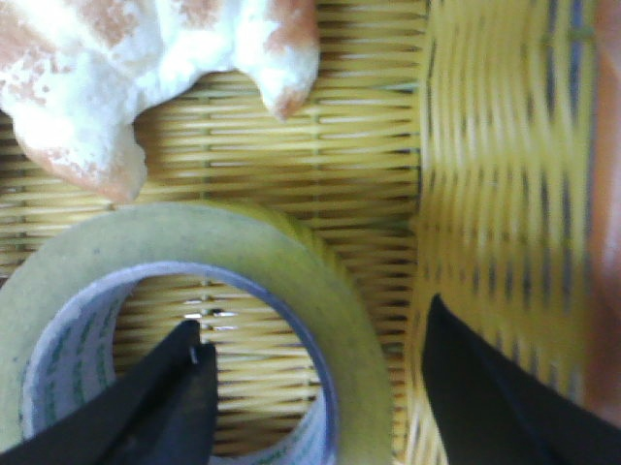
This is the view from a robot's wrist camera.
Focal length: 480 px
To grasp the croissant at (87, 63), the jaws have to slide left.
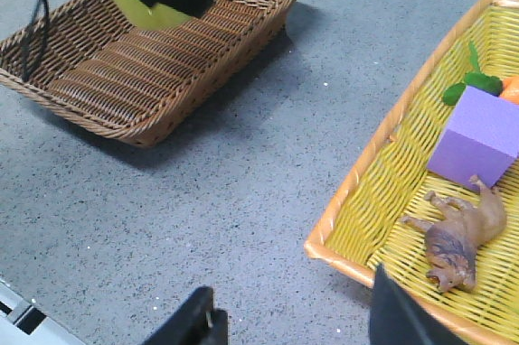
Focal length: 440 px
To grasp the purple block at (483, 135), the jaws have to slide right.
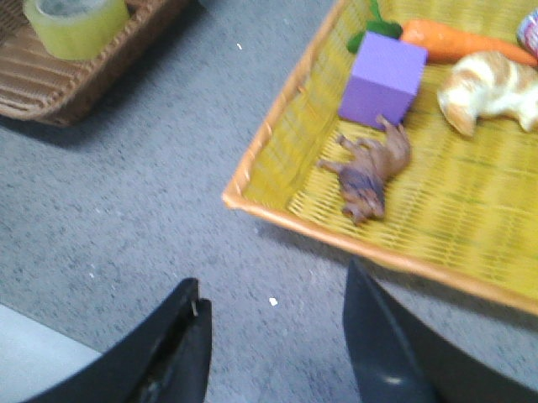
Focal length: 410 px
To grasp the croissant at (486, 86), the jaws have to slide right.
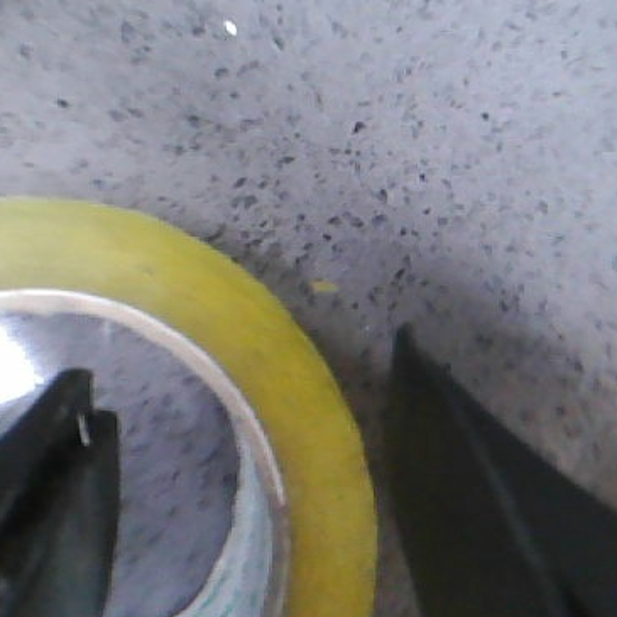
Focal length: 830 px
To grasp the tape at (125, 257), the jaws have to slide left.
